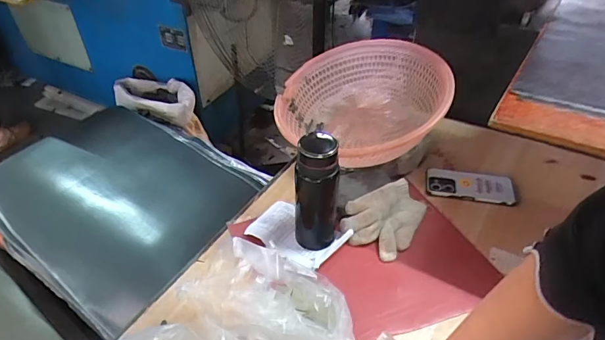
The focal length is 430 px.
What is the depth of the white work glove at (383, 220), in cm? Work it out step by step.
Edges: (348, 243), (409, 193)
Actual size parallel to the image plane ≈ 14.9 cm
Apparent size = sqrt((409 - 348)^2 + (243 - 193)^2) = 79 px
Distance from the camera = focal length * actual size / apparent size = 430 * 14.9 / 79 = 81.1 cm
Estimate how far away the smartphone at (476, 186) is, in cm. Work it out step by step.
Edges: (425, 180), (515, 192)
Actual size parallel to the image plane ≈ 18.6 cm
Apparent size = sqrt((515 - 425)^2 + (192 - 180)^2) = 91 px
Distance from the camera = focal length * actual size / apparent size = 430 * 18.6 / 91 = 87.9 cm
